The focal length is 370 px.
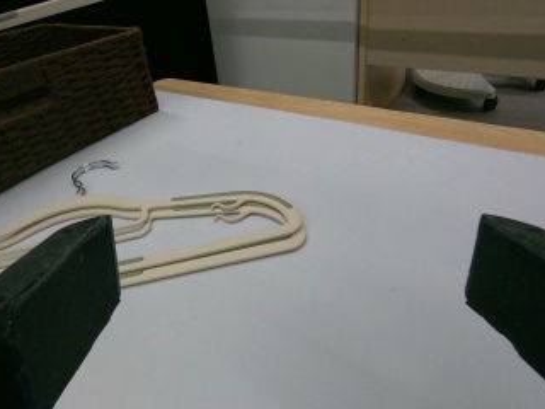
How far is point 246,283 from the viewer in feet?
0.896

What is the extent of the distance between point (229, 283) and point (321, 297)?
2.69 inches

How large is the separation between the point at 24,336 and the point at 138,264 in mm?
250

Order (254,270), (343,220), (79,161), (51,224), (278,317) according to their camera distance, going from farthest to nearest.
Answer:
(79,161)
(51,224)
(343,220)
(254,270)
(278,317)

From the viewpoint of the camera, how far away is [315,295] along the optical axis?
25.9cm

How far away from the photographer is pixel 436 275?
264mm

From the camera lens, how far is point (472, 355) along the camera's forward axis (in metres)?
0.215

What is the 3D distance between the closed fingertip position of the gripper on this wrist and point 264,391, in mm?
138

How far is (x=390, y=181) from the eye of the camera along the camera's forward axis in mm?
356

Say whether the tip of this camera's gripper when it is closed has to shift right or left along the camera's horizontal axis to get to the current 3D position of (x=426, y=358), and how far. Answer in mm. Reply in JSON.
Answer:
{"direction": "right", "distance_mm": 85}

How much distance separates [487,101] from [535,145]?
4.989ft

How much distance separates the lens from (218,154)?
1.419 feet

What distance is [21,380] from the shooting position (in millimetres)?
59

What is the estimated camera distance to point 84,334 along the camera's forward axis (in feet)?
0.250

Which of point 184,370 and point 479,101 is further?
point 479,101

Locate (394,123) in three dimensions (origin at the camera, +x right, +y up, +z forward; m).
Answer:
(0.156, 0.104, 0.480)

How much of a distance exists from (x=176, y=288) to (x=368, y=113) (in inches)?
14.46

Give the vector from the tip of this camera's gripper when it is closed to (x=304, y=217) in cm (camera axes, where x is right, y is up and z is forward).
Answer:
(2.3, -0.3, 21.5)

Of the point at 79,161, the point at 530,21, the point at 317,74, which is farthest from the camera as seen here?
the point at 317,74

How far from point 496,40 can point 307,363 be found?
1346 mm

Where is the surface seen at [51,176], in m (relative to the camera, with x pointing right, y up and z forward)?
(-0.266, 0.034, 0.433)

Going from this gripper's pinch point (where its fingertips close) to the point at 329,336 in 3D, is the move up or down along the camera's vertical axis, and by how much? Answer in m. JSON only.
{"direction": "down", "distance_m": 0.074}

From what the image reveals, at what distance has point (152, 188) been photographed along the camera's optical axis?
0.390 m

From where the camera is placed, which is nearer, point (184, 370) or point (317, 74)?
point (184, 370)

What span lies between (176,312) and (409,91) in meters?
2.003

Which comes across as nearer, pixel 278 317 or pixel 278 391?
pixel 278 391

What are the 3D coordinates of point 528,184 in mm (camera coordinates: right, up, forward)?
(224, 17, 330)
